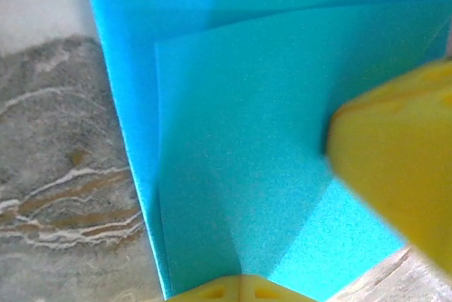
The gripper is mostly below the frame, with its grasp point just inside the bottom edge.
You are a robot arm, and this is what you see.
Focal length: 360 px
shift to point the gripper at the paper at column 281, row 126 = right: 1 cm; up: 5 cm
